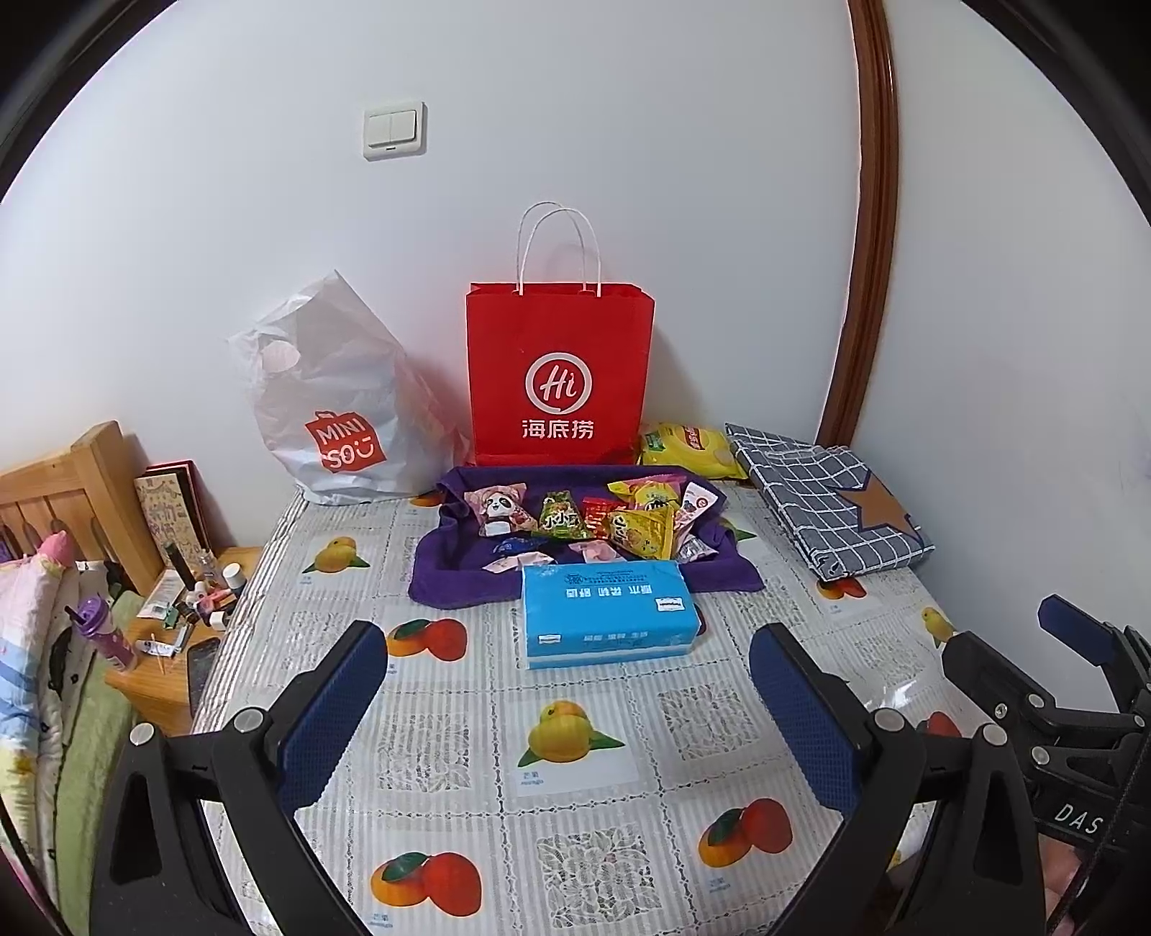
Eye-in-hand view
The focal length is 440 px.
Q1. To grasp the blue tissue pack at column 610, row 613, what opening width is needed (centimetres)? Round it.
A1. approx. 9 centimetres

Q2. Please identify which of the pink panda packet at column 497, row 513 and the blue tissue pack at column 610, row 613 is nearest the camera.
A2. the blue tissue pack

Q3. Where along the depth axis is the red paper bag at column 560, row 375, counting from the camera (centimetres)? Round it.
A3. approx. 55 centimetres

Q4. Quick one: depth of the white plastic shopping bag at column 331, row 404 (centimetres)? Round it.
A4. approx. 47 centimetres

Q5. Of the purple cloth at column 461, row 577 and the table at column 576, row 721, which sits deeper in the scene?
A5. the purple cloth

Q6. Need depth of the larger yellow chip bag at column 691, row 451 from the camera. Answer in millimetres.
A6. approx. 665 millimetres

